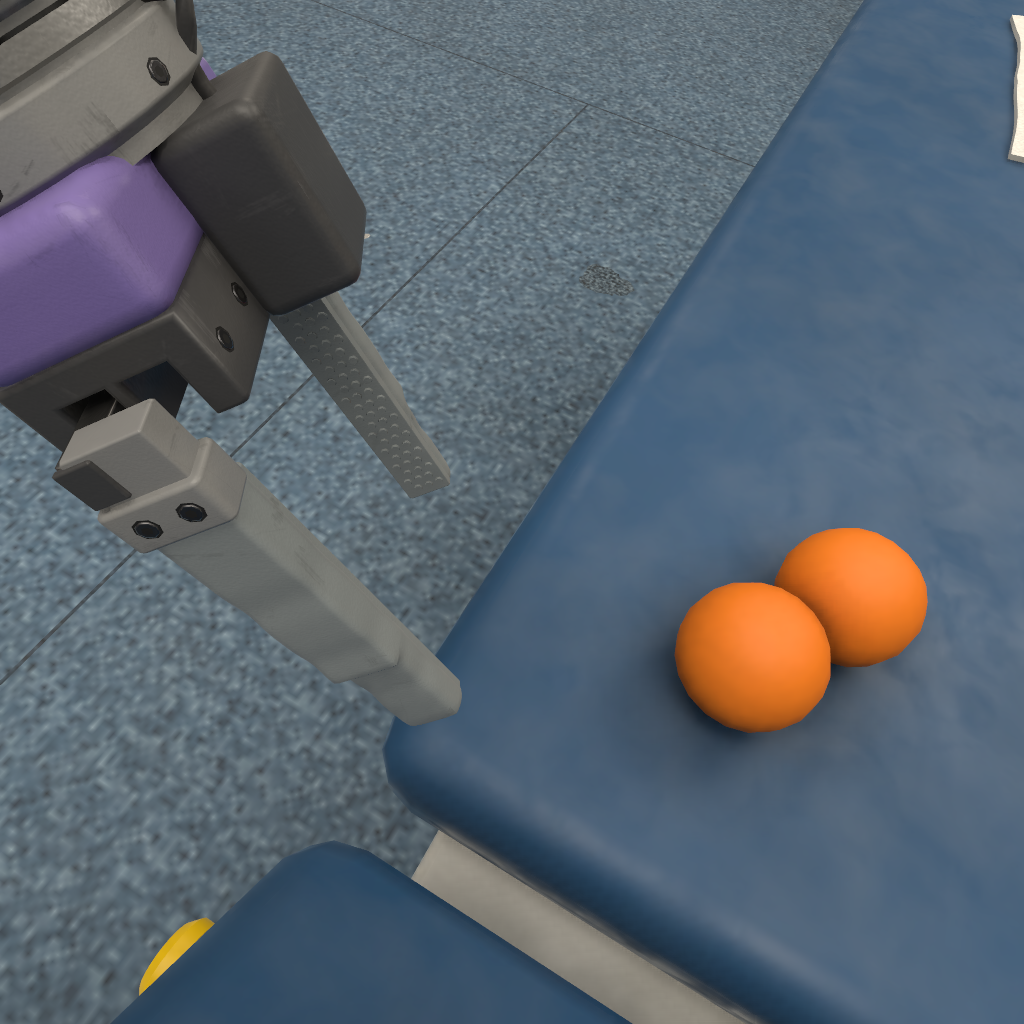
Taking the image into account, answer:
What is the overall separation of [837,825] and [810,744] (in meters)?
0.033

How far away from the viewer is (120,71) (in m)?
0.105

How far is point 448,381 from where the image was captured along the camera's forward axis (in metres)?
1.335

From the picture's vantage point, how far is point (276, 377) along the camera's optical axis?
1.302 meters

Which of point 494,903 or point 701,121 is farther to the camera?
point 701,121

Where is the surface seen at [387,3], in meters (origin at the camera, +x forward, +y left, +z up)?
(2.146, 0.385, 1.571)

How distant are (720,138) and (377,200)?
3.187 feet

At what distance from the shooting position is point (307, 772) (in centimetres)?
93.6

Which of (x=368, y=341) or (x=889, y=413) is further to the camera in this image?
(x=889, y=413)

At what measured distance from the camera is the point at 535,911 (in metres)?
0.322

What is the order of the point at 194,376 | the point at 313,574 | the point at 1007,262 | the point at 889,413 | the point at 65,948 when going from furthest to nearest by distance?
the point at 65,948
the point at 1007,262
the point at 889,413
the point at 313,574
the point at 194,376

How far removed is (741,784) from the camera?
0.293m

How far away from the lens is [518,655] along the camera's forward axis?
0.314m

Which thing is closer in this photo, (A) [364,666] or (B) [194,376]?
(B) [194,376]

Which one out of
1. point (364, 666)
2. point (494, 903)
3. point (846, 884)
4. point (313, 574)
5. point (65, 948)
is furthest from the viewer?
point (65, 948)

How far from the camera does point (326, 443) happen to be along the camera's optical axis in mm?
1231

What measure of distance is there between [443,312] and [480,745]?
4.130 feet

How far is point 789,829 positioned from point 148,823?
87.6cm

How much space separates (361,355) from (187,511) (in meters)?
0.106

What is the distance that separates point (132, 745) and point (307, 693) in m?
0.232

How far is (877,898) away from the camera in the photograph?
274mm

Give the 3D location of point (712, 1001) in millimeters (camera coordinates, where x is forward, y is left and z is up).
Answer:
(283, -82, -199)

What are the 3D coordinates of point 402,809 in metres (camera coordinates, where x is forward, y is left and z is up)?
(0.922, 0.145, -0.395)
